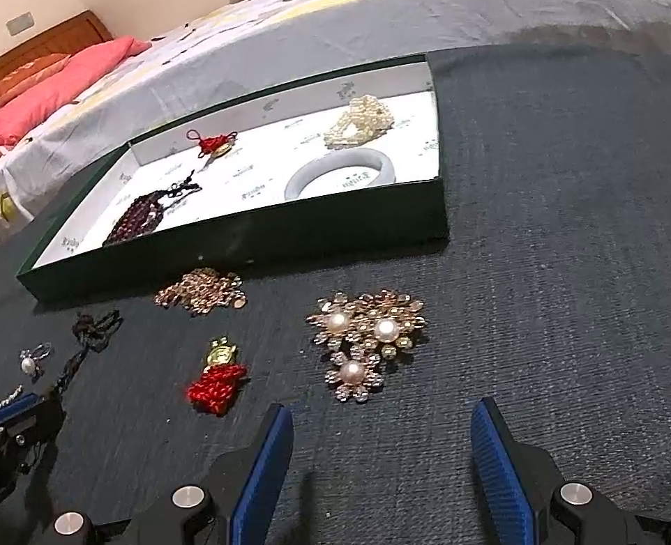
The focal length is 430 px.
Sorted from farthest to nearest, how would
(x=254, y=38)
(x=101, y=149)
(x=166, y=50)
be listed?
1. (x=166, y=50)
2. (x=101, y=149)
3. (x=254, y=38)

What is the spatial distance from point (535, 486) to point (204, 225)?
19.0cm

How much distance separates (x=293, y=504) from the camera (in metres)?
0.13

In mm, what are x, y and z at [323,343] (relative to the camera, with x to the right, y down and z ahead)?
(-5, 28, 167)

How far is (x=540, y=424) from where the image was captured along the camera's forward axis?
0.403ft

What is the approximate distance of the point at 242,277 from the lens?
22.9 centimetres

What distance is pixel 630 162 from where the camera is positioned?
208 mm

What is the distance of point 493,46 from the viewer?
1.426 feet

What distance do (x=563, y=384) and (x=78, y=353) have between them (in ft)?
0.86

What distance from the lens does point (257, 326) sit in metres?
0.20

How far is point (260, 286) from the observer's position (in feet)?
0.72

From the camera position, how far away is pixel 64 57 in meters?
1.27

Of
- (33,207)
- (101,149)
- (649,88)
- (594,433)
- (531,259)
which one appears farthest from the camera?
(33,207)

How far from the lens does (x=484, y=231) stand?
199 mm

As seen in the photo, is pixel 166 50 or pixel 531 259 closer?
pixel 531 259

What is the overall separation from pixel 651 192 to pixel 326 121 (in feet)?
0.84

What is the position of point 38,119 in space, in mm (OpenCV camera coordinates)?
(-947, -496, 1046)

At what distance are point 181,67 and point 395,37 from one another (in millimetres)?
320

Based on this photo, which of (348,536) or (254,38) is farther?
(254,38)

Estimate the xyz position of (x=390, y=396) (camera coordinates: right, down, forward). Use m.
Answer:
(0.020, 0.045, 0.150)

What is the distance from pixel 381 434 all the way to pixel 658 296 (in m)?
0.13

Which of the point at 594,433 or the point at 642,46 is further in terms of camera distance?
the point at 642,46

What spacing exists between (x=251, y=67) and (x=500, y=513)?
59.3cm
